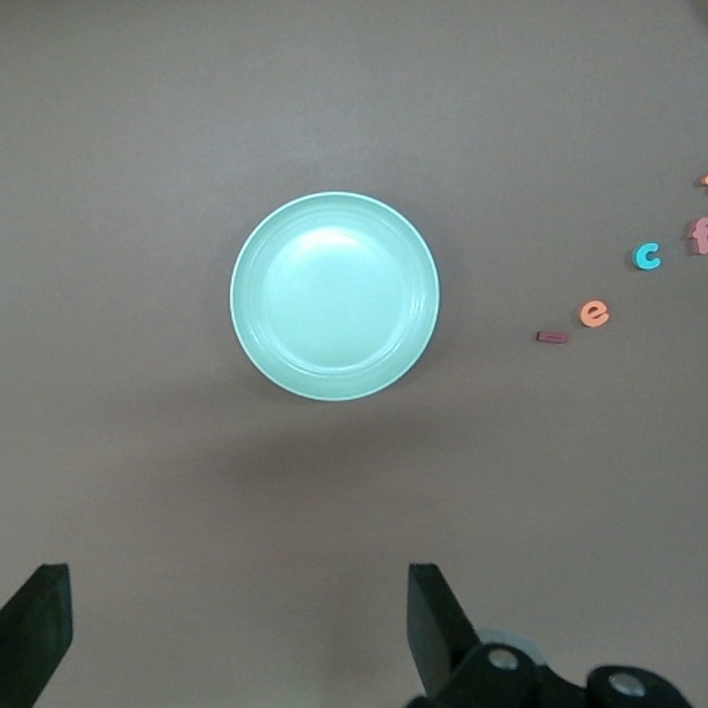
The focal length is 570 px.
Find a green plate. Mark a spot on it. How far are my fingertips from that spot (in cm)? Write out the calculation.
Where the fingertips would meet: at (241, 576), depth ≈ 16.4 cm
Green plate: at (334, 283), depth ≈ 55.6 cm
Ahead = object depth − fingertip depth = 55.6 − 16.4 = 39.2 cm
Right of the fingertips ≈ 6.5 cm
Down from the fingertips ≈ -13.7 cm
Total distance = √(ahead² + right² + down²) = √(39.2² + 6.5² + (-13.7)²) = 42.0 cm
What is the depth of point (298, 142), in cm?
53.8
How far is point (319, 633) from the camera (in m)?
0.64
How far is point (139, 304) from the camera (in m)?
0.57
